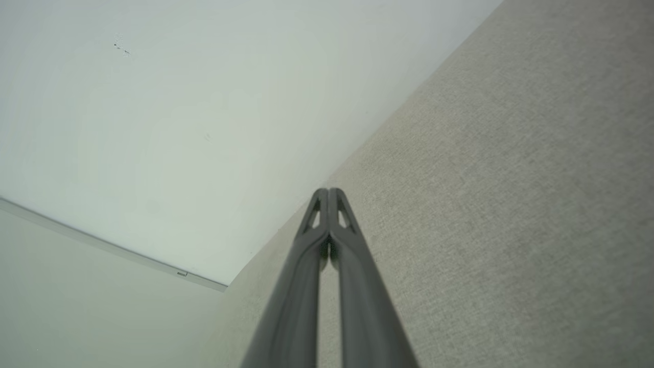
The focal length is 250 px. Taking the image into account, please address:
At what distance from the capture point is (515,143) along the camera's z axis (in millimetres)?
190

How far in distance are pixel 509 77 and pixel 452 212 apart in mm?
146

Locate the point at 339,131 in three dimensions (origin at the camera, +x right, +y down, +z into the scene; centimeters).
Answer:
(3.5, -13.2, 65.0)

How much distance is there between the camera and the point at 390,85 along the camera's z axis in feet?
1.91

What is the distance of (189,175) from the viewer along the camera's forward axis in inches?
29.07

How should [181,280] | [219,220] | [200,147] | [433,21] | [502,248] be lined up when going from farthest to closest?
1. [181,280]
2. [219,220]
3. [200,147]
4. [433,21]
5. [502,248]

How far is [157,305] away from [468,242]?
1125 millimetres

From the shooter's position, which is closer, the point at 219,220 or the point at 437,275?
the point at 437,275

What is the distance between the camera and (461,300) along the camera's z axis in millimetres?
164

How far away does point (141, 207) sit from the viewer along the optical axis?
81.5cm

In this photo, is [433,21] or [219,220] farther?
[219,220]

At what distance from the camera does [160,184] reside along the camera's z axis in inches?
29.92

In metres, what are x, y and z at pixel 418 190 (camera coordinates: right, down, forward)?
(0.091, 0.009, 0.248)

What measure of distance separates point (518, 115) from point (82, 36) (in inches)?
32.28

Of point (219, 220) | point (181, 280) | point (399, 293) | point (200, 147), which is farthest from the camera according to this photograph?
point (181, 280)

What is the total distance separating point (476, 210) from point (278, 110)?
0.53 meters

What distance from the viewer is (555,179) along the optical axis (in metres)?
0.15

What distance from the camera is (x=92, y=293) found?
80.2 centimetres

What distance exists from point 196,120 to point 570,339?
733 mm

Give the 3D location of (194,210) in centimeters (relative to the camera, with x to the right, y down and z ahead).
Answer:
(-43.2, 9.5, 82.1)

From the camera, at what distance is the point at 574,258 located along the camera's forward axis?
0.421 feet

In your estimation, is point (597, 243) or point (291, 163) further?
point (291, 163)

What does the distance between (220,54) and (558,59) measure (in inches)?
22.97
